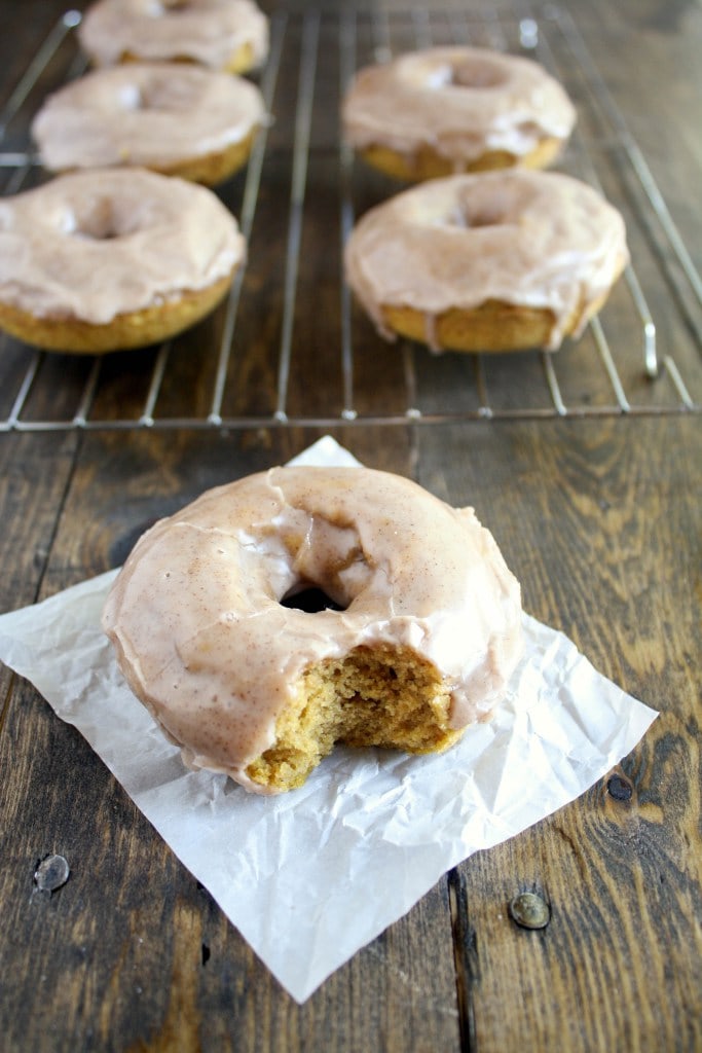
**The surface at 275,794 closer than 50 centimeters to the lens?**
yes

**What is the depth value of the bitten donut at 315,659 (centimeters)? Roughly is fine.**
approx. 28 centimeters

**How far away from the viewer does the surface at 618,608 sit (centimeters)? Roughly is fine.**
approx. 33 centimeters

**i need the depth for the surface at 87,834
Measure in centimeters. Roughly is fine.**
approx. 29 centimeters

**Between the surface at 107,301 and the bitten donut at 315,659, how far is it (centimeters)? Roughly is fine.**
approx. 14 centimeters

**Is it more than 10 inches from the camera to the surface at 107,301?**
yes

